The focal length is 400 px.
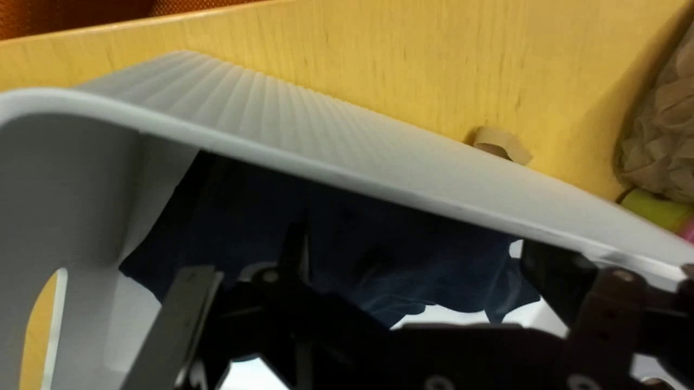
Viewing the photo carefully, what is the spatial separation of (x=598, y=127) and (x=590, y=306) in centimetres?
24.5

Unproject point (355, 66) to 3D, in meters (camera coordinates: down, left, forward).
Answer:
(-0.082, -0.005, 0.249)

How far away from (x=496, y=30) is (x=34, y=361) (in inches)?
16.16

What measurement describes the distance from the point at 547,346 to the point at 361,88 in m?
0.199

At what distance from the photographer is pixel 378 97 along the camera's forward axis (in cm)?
26.0

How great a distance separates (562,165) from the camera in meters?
0.302

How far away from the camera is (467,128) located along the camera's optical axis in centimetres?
27.8

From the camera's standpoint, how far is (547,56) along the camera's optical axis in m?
0.263

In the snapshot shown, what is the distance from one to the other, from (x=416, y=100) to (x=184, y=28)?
0.147 meters

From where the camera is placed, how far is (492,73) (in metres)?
0.263

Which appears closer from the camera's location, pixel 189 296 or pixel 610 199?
pixel 189 296

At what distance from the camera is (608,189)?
0.317 meters

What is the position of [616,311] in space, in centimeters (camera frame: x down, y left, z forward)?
(2.7, -6.3, 9.4)

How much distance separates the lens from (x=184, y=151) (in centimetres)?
23.9

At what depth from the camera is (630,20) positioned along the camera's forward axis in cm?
26.1

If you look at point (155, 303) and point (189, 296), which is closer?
point (189, 296)

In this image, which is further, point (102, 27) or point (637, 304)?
point (102, 27)

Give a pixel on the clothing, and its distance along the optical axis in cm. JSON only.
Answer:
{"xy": [232, 216], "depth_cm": 24.1}
